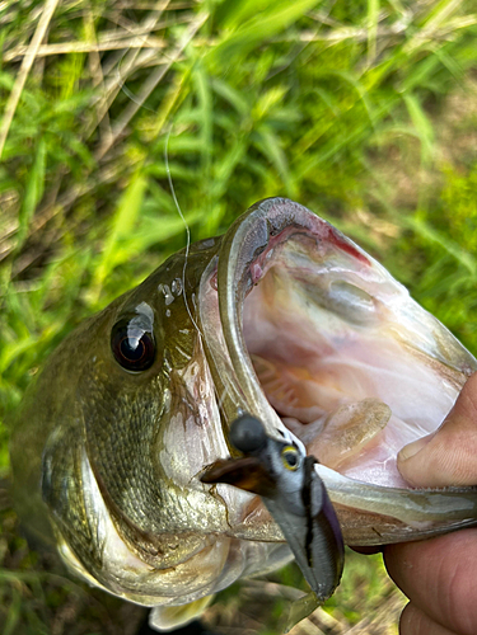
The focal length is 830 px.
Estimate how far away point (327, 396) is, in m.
0.302
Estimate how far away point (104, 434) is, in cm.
29.9
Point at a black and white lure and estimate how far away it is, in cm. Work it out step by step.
Position in the image: (288, 498)
Opposite edges: (237, 419), (338, 582)
Apparent size = sqrt((338 - 237)^2 + (582 - 419)^2) = 192 px
Real size: about 5.0 cm
Distance = focal length * real size / apparent size = 830 * 5.0 / 192 = 21.6 cm
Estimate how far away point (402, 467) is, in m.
0.250
